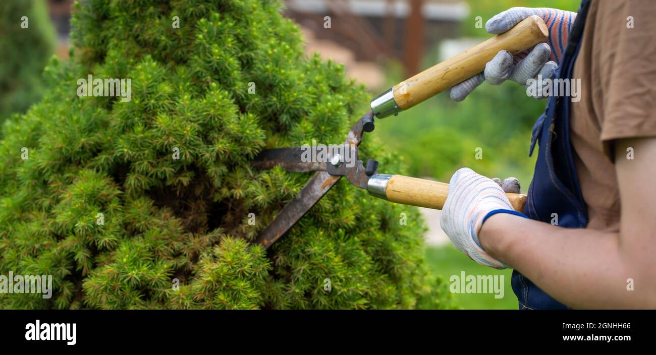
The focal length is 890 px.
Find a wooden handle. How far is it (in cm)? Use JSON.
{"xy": [468, 62], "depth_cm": 107.0}
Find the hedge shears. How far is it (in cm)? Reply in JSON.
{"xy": [381, 110], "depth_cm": 111.9}
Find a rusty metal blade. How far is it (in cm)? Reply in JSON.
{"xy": [297, 207], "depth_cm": 112.6}
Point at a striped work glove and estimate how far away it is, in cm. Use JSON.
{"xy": [527, 58], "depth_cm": 106.6}
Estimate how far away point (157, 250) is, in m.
1.122
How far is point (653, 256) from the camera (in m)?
0.782
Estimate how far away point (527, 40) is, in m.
1.034
